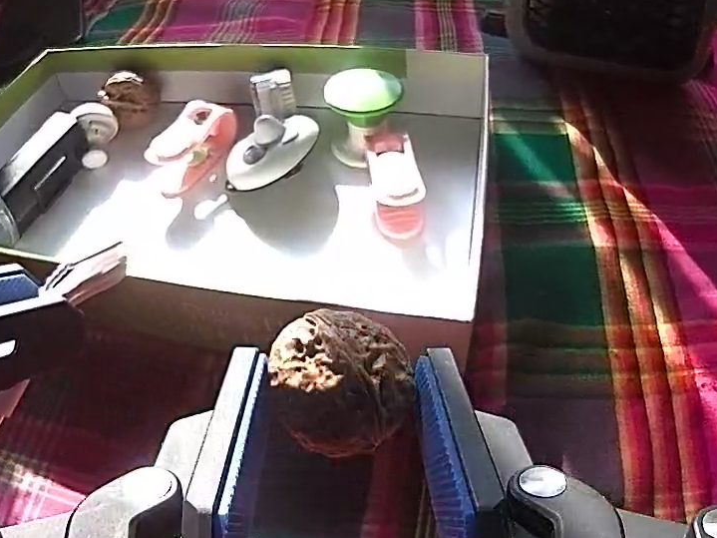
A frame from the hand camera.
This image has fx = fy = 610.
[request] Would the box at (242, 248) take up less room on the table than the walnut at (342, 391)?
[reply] no
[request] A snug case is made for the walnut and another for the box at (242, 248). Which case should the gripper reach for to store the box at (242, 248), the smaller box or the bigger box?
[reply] the bigger box
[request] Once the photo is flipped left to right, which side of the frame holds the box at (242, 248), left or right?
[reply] right
